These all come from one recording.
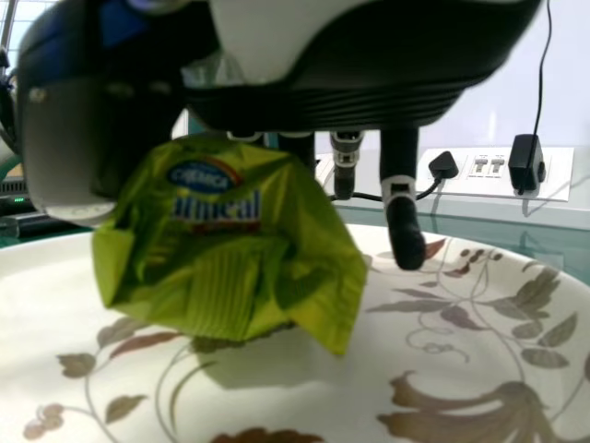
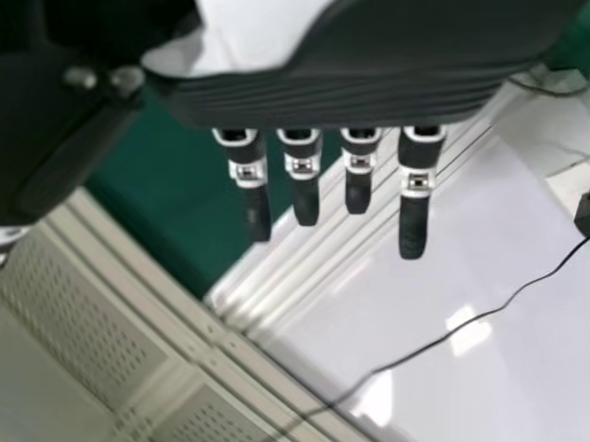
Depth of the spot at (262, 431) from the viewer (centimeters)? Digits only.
71.0
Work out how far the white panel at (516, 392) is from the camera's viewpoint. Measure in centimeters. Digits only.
56.8
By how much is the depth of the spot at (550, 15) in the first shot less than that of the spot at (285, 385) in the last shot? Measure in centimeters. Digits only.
31.0
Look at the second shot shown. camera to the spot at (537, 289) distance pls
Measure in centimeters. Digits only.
51.0
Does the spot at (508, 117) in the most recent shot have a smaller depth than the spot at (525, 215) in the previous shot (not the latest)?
No.
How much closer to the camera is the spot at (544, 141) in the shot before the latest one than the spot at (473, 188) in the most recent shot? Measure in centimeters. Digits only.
10.5
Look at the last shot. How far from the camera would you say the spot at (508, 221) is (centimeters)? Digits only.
49.2
